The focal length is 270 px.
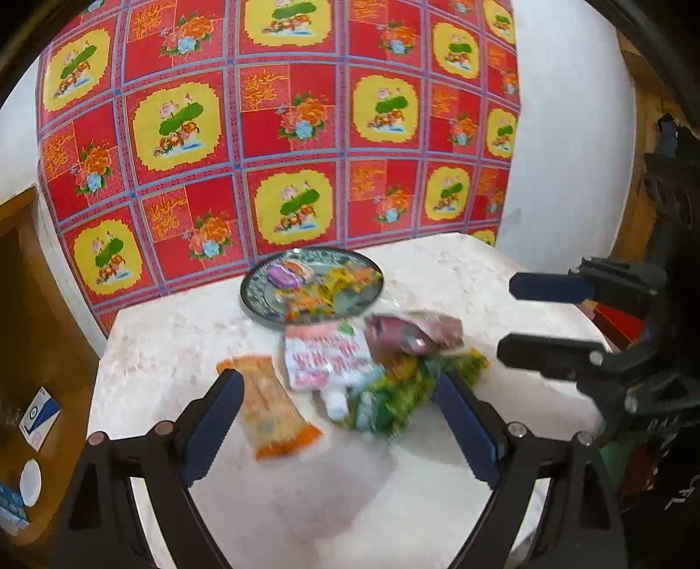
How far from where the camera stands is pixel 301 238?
0.395 metres

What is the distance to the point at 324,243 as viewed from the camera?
16.38 inches

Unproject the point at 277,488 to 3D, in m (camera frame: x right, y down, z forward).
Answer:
(-0.042, 0.131, 0.147)

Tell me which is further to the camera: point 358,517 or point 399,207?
point 399,207

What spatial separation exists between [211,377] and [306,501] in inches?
5.60

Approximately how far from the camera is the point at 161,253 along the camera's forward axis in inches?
12.30

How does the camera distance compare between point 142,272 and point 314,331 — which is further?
point 142,272

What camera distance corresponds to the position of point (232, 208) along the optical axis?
0.326 metres

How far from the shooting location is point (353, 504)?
139 mm

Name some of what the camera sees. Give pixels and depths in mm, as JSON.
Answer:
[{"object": "pink-and-white pouch", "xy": [326, 359], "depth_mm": 210}, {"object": "blue-patterned plate", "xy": [258, 307], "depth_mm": 290}, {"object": "pink bag", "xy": [416, 333], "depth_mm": 195}, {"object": "orange packet", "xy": [271, 405], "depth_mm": 181}, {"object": "purple tin", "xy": [285, 275], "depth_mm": 328}, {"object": "table", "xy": [341, 504], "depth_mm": 139}]

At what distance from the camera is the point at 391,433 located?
160 millimetres

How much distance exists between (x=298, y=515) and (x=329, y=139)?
1.339ft

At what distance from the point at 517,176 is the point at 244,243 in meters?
0.628

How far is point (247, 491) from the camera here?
143mm

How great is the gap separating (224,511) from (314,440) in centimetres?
8.6

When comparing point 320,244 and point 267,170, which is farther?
point 320,244

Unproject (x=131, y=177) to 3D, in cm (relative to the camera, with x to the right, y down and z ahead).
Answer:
(-26.2, -15.3, 23.7)

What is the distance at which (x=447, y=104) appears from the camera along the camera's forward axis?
341 mm
